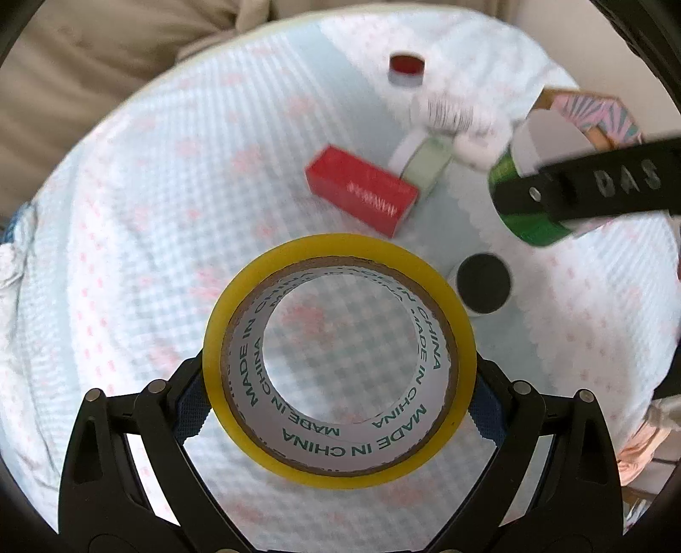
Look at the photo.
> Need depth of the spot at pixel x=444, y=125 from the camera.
0.307m.
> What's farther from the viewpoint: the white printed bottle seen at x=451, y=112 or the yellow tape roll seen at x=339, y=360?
The white printed bottle.
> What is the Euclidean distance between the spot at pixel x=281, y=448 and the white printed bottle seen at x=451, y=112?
0.418m.
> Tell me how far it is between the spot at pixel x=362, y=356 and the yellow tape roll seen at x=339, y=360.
0.021m.
